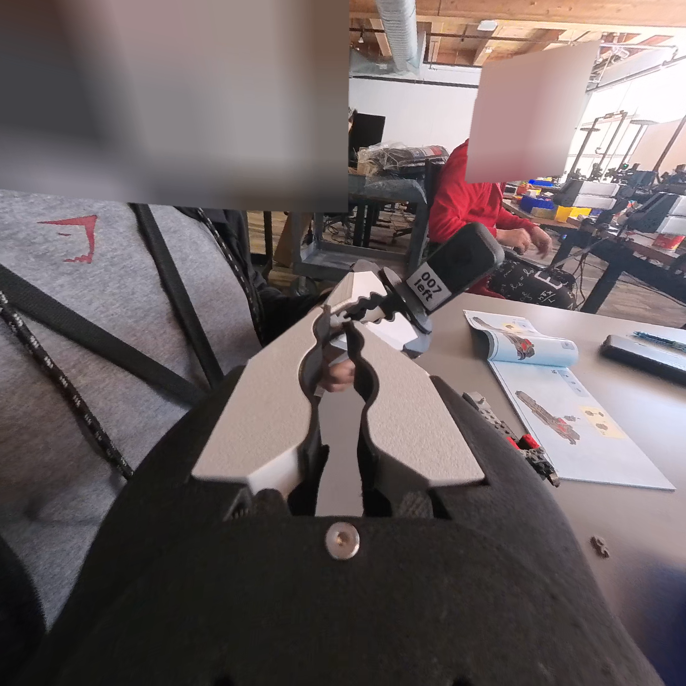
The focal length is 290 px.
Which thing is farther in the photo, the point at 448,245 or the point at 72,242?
the point at 448,245

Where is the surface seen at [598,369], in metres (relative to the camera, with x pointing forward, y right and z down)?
(0.462, 0.410, 0.042)

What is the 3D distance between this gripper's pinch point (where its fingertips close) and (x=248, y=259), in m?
0.294

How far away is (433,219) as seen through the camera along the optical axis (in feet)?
4.037

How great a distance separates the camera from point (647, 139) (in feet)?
13.736

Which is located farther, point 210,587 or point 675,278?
point 675,278

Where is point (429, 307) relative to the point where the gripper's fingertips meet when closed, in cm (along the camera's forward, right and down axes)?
(13.0, 8.7, -2.0)

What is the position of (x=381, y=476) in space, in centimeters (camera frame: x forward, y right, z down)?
(7.2, 1.0, 3.3)

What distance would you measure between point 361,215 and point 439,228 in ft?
5.016

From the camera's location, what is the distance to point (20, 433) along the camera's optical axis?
14.7cm

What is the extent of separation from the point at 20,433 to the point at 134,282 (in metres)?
0.112

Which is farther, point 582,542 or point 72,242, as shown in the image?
point 582,542

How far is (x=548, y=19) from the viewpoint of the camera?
4043 millimetres

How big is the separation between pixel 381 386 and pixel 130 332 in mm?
196

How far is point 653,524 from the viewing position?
0.869ft

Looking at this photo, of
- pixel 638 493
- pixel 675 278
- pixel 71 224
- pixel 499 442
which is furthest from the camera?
pixel 675 278

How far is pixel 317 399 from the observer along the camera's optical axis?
0.358 metres

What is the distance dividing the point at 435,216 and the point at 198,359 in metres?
1.233

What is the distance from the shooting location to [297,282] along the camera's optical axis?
2.219 meters

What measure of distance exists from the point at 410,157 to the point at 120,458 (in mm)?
1801

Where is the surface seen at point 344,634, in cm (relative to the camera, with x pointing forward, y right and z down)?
(4.1, 0.0, 4.1)

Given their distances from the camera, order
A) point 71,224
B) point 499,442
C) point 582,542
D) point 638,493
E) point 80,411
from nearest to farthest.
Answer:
1. point 499,442
2. point 80,411
3. point 71,224
4. point 582,542
5. point 638,493

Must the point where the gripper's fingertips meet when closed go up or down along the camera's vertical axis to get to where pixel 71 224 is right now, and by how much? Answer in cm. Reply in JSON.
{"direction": "up", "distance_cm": 6.2}

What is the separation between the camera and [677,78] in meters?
4.198

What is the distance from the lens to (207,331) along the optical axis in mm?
254

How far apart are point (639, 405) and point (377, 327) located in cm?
45.7

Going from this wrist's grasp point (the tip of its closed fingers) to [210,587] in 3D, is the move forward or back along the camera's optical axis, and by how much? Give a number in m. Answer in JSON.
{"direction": "back", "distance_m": 0.108}
